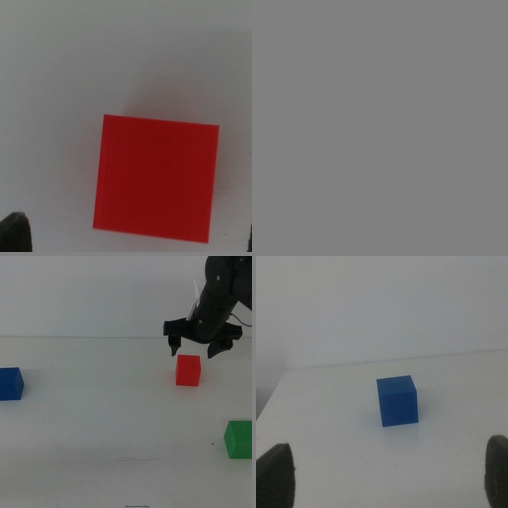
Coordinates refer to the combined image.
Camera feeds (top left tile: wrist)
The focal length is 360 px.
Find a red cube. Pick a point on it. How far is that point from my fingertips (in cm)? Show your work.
Where the fingertips would meet: at (139, 239), depth ~ 11.9 cm
Red cube: at (156, 178), depth ~ 15.5 cm
Forward = object depth - fingertip depth = 15.5 - 11.9 = 3.6 cm
Right of the fingertips ~ 0.9 cm
Down from the fingertips ~ -1.7 cm
Straight-line distance = sqrt(forward**2 + right**2 + down**2) = sqrt(3.6**2 + 0.9**2 + (-1.7)**2) = 4.1 cm
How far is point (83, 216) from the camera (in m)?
0.212
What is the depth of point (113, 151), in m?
0.157
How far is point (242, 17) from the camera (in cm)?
20.3
